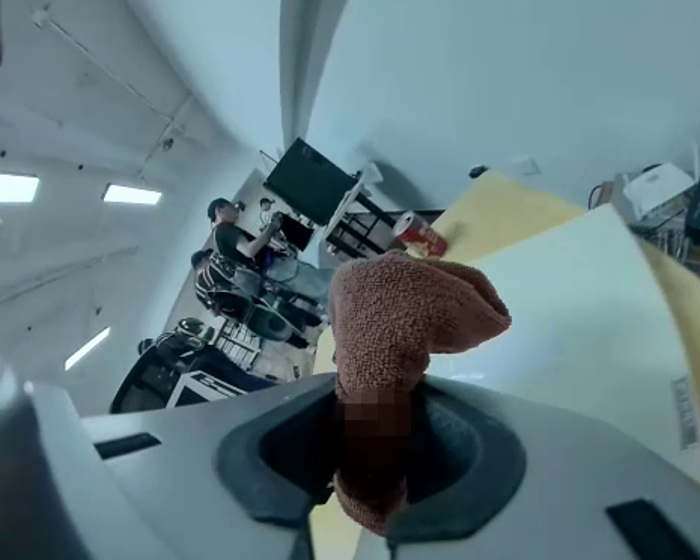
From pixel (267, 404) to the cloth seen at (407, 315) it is 57 mm.
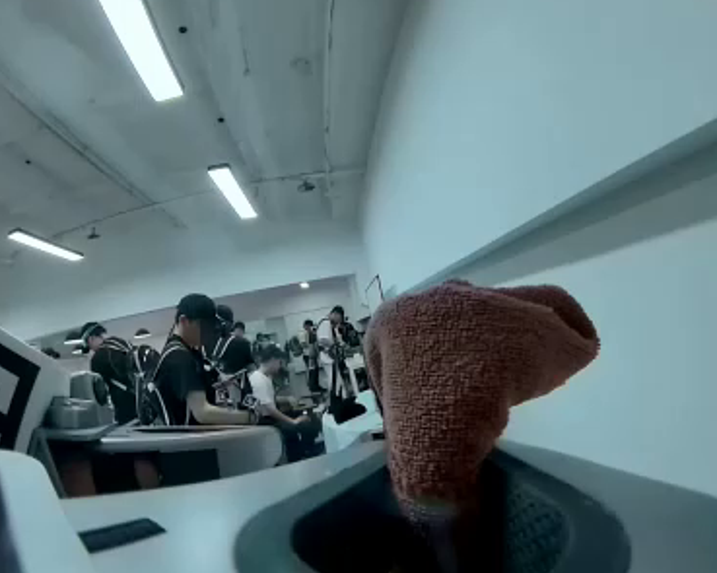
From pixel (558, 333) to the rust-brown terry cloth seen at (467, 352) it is 35 mm.
